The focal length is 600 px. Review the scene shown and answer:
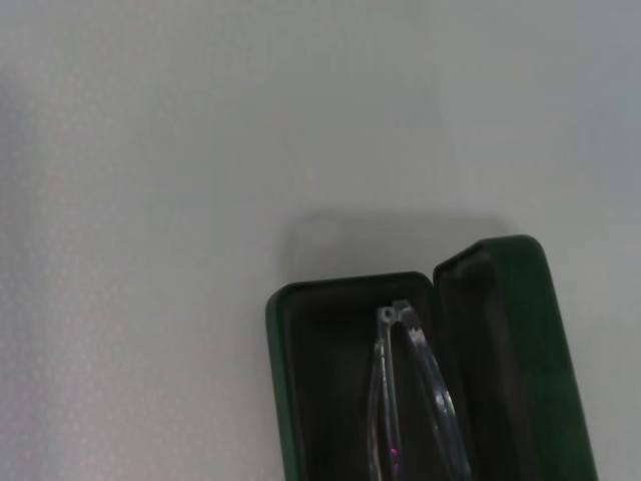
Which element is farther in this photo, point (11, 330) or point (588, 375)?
point (588, 375)

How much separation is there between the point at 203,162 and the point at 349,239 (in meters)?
0.065

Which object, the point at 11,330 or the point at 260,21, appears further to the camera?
the point at 260,21

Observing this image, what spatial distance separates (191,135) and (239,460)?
0.121 m

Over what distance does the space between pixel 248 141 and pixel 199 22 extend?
0.171ft

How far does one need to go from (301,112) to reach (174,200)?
0.216 feet

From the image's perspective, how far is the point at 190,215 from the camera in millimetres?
228

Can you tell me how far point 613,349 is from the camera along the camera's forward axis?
27.2cm

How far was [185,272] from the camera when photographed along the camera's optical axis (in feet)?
0.727

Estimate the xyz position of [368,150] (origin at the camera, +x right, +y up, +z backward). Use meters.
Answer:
(0.017, 0.039, -0.258)

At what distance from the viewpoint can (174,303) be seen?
0.217m

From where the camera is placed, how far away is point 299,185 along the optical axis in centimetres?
24.4

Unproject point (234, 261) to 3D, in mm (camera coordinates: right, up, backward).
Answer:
(-35, -7, -229)

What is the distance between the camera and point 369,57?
27.0 cm

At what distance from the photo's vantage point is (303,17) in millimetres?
264

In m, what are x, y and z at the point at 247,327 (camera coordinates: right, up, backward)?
(-0.029, -0.031, -0.223)

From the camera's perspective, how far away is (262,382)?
0.219 m

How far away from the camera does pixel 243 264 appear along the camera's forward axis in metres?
0.230

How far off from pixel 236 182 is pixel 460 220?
0.318 feet
